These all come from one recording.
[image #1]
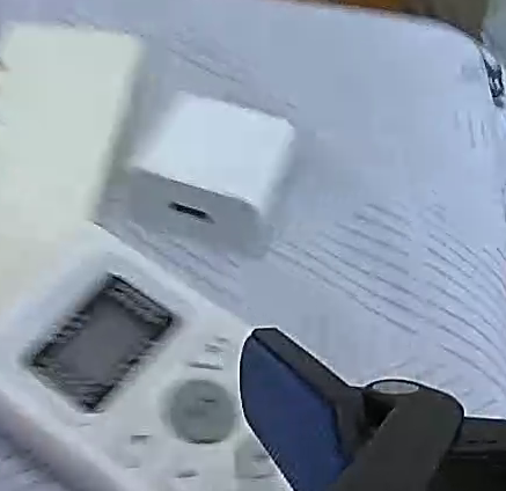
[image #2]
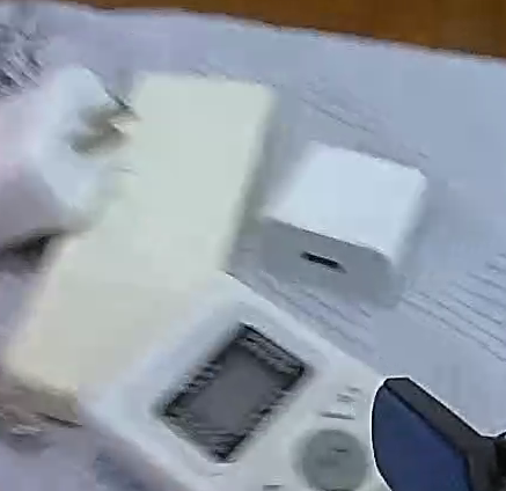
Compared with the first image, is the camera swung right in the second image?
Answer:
No.
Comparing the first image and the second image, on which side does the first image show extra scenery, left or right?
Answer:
Right.
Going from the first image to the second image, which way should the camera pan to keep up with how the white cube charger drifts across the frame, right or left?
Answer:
Right.
